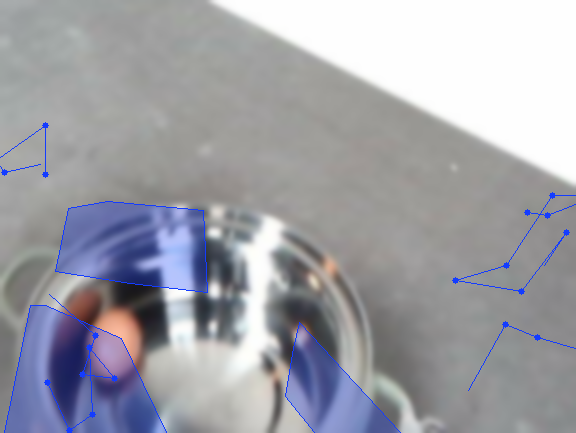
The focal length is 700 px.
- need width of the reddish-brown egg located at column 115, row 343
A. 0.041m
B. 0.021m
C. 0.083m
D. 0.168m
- A. 0.041m
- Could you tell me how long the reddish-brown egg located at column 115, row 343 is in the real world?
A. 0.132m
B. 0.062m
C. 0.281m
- B. 0.062m
